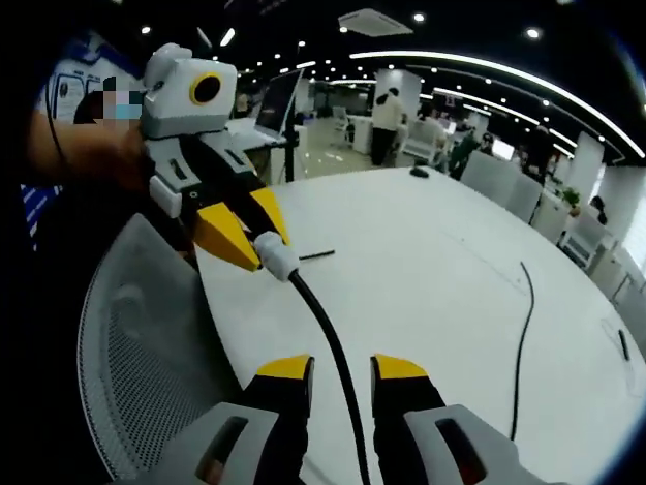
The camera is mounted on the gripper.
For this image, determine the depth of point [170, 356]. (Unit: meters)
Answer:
0.182 m
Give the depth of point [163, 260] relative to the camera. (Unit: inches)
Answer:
11.1 in
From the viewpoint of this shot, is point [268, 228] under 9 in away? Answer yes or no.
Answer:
yes
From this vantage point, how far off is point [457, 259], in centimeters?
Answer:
44.7 cm
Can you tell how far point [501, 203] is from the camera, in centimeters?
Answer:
83.4 cm
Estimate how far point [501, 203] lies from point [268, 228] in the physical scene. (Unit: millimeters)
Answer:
1193 mm
